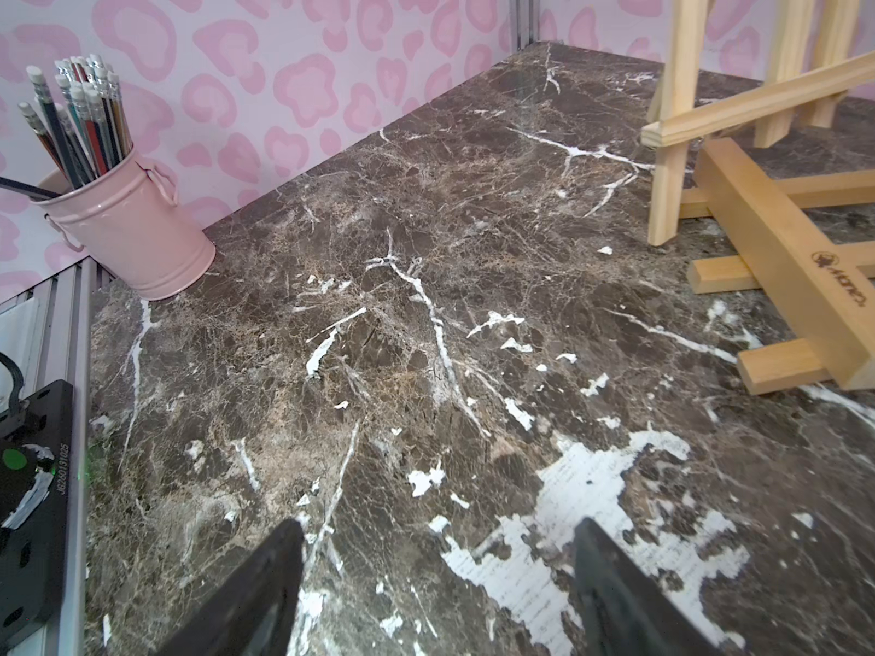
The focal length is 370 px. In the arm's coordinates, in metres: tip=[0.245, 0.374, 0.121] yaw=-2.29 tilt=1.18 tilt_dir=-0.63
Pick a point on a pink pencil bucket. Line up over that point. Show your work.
Pink pencil bucket: at (121, 215)
Spot straight below the gripper: (486, 596)
Gap right in the picture ≈ -0.290 m
Gap up in the picture ≈ 0.258 m
Picture right, in the arm's axes = (cos(yaw), sin(yaw)) = (cos(-2.29), sin(-2.29)) = (-0.659, -0.752)
Picture up, in the arm's axes = (-sin(yaw), cos(yaw)) = (0.752, -0.659)
Move = gap right · picture right + gap up · picture up = -0.290 · (-0.659, -0.752) + 0.258 · (0.752, -0.659) = (0.385, 0.048) m
Target = tip + move = (0.245, 0.374) + (0.385, 0.048) = (0.630, 0.422) m
Distance to move = √(0.385² + 0.048²) = 0.388 m
Lined up before the move (within 0.02 m)? 0.388 ≥ 0.02, so no
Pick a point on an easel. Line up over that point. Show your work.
Easel: at (858, 343)
Spot straight below the gripper: (486, 596)
Gap right in the picture ≈ 0.177 m
Gap up in the picture ≈ 0.078 m
Picture right, in the arm's axes = (cos(yaw), sin(yaw)) = (cos(-2.29), sin(-2.29)) = (-0.659, -0.752)
Picture up, in the arm's axes = (-sin(yaw), cos(yaw)) = (0.752, -0.659)
Move = gap right · picture right + gap up · picture up = 0.177 · (-0.659, -0.752) + 0.078 · (0.752, -0.659) = (-0.058, -0.185) m
Target = tip + move = (0.245, 0.374) + (-0.058, -0.185) = (0.187, 0.189) m
Distance to move = √((-0.058)² + (-0.185)²) = 0.194 m
Lined up before the move (within 0.02 m)? 0.194 ≥ 0.02, so no
